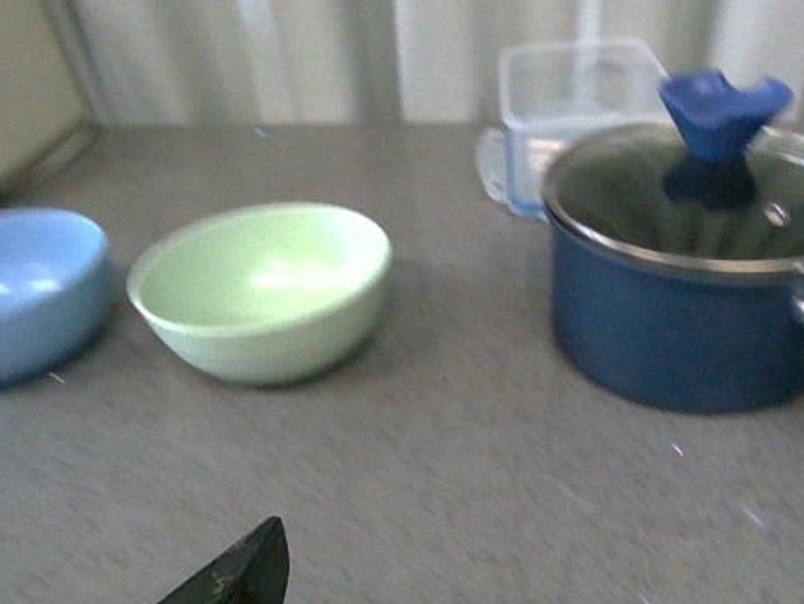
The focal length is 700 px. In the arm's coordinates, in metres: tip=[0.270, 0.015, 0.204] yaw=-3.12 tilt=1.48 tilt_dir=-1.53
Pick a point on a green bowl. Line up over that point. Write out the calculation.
Green bowl: at (262, 288)
Where the gripper would land: below the picture
Error right in the picture: about -0.190 m
Error up in the picture: about 0.349 m
Picture right, in the arm's axes = (cos(yaw), sin(yaw)) = (cos(-3.12), sin(-3.12)) = (-1.000, -0.022)
Picture up, in the arm's axes = (-sin(yaw), cos(yaw)) = (0.022, -1.000)
Move = error right * picture right + error up * picture up = -0.190 * (-1.000, -0.022) + 0.349 * (0.022, -1.000) = (0.198, -0.345) m
Goal = tip + move = (0.270, 0.015) + (0.198, -0.345) = (0.468, -0.330) m
Length of the move = sqrt(0.198^2 + (-0.345)^2) = 0.398 m
Lined up already (within 0.02 m)? 0.398 >= 0.02, so no
